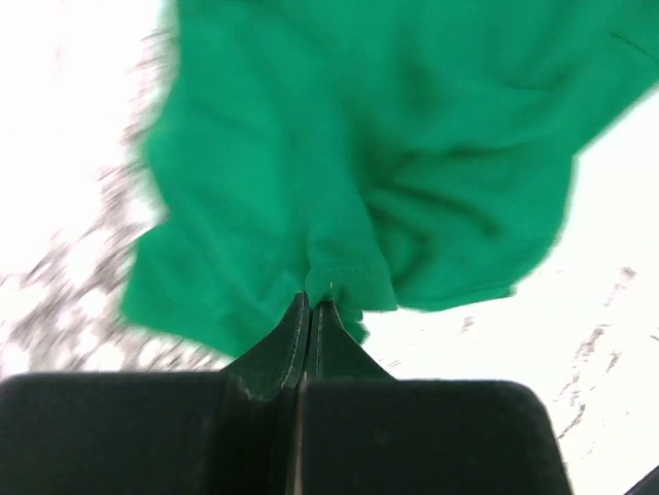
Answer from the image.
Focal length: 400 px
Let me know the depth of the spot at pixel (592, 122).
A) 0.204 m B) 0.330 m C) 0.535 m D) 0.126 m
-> A)
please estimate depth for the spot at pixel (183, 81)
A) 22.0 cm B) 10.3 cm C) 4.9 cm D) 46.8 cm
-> A)
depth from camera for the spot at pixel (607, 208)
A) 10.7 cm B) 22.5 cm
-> B)
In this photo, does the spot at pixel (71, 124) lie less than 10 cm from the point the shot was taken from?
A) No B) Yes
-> A)
